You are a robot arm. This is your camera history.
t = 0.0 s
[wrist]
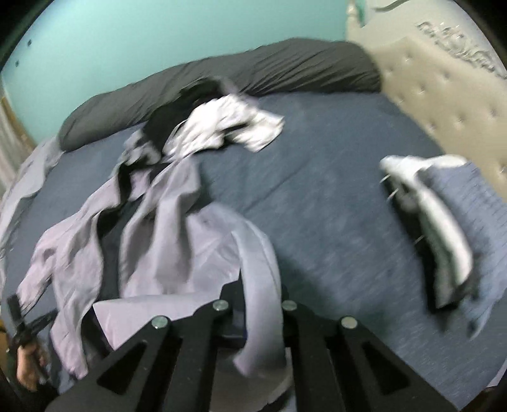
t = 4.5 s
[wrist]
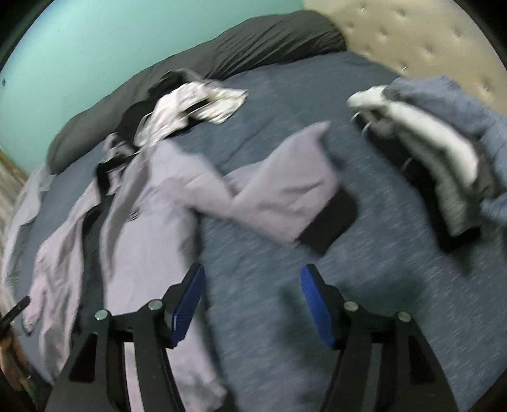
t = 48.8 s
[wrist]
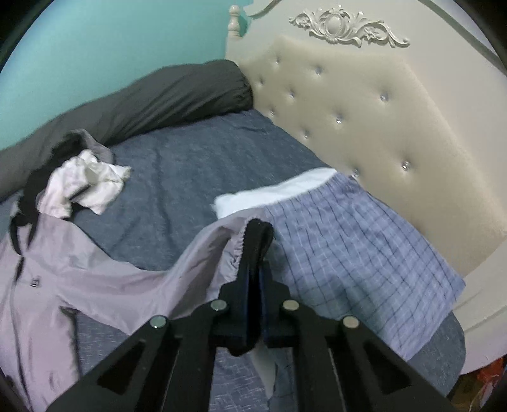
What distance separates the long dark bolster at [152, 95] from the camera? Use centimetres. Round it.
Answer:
52
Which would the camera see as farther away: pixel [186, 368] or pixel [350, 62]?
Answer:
pixel [350, 62]
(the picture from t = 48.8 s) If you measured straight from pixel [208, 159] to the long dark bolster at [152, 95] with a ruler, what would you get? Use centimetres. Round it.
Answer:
36
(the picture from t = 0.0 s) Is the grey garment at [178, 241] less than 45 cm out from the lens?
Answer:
yes
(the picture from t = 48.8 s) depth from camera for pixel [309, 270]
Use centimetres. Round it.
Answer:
16
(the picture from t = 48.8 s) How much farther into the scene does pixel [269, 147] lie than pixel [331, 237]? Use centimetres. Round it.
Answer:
32
